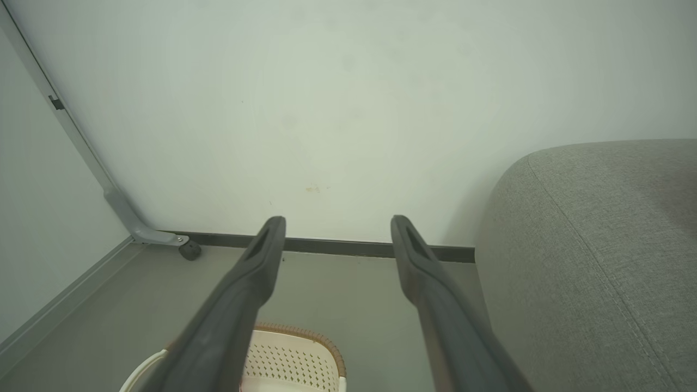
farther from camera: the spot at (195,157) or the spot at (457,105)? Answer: the spot at (195,157)
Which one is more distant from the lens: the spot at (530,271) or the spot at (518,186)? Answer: the spot at (518,186)
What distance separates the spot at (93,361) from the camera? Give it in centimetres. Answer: 58.4 cm
